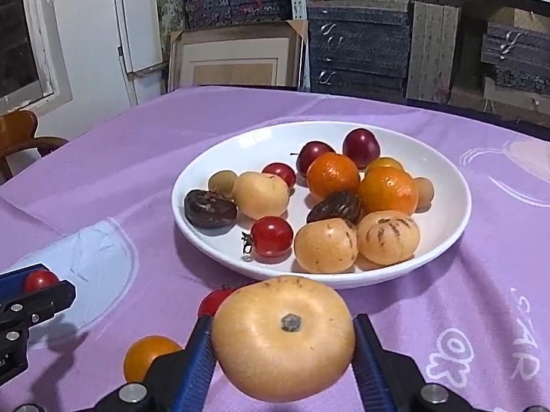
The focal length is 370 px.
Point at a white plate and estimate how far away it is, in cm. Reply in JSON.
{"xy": [249, 152], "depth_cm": 39.1}
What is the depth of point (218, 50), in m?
1.369
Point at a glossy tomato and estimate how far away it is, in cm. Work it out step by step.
Pixel: (273, 235)
Edge pixels: (269, 216), (269, 257)
Size in the image = 257 − 216 = 41 px
True size ≈ 2.9 cm
Depth = focal length × true size ÷ size in the image = 370 × 2.9 ÷ 41 = 26.2 cm
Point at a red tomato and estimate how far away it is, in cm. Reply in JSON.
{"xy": [41, 278], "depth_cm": 19.3}
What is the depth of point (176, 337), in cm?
22.8
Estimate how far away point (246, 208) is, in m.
0.294
